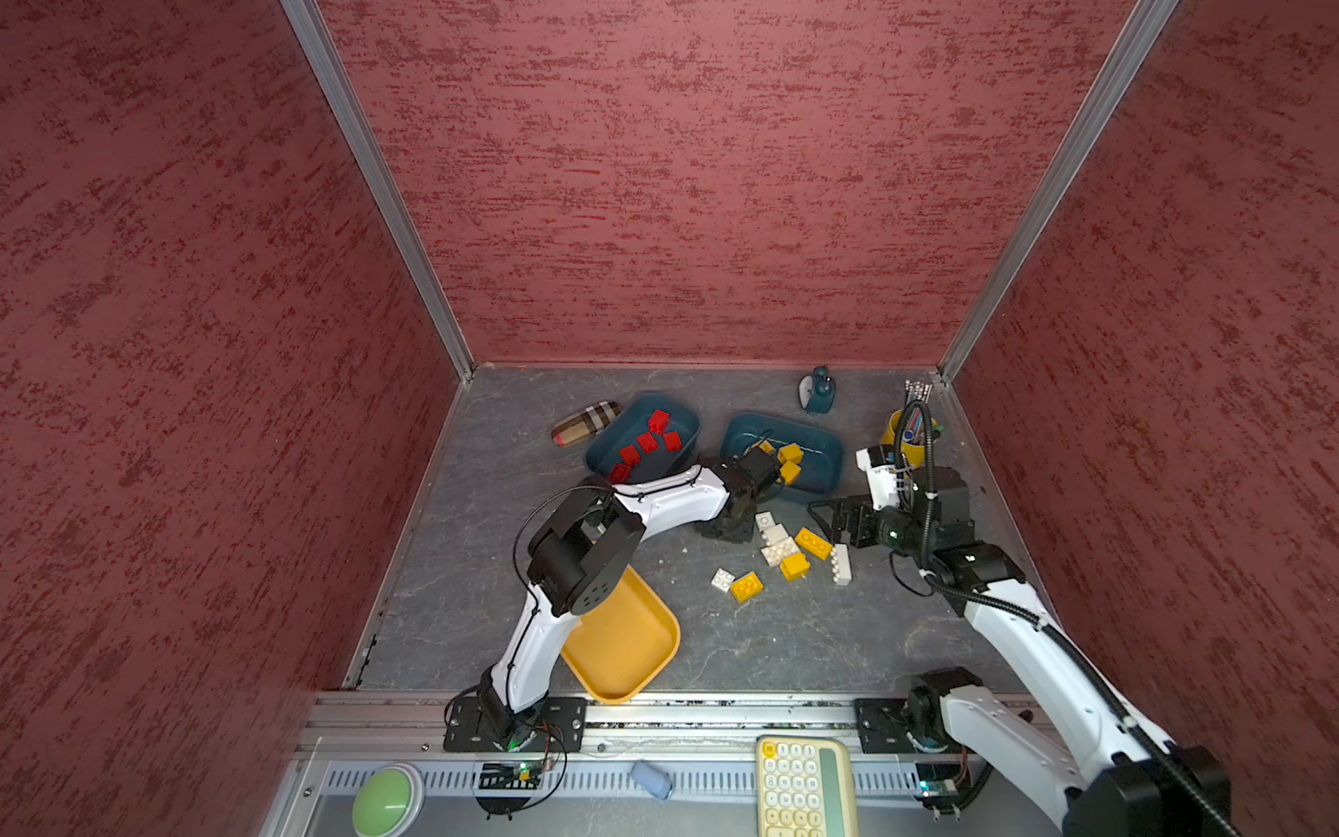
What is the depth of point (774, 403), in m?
1.183
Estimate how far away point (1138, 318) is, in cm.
76.4
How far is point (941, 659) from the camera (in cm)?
82.8
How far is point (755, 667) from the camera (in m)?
0.813
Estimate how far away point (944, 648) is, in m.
0.836
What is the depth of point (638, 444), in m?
1.087
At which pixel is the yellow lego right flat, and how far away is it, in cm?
(823, 549), 94.1 cm
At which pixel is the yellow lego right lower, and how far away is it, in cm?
(796, 566), 90.1 cm
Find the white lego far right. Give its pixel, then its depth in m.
(840, 559), 0.905 m
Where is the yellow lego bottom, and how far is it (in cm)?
(745, 588), 88.8 cm
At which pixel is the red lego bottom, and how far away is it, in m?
(659, 421), 1.110 m
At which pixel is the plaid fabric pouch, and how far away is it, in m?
(567, 430), 1.091 m
